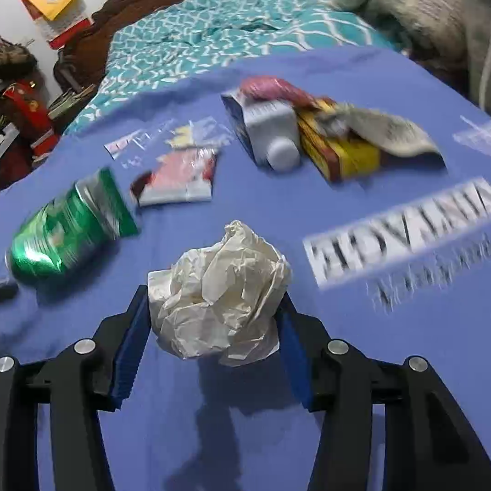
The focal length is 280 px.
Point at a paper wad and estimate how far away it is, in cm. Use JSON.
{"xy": [225, 281], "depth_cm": 9.2}
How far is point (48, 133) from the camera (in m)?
1.71
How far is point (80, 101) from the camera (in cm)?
162.6
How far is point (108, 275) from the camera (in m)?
0.23
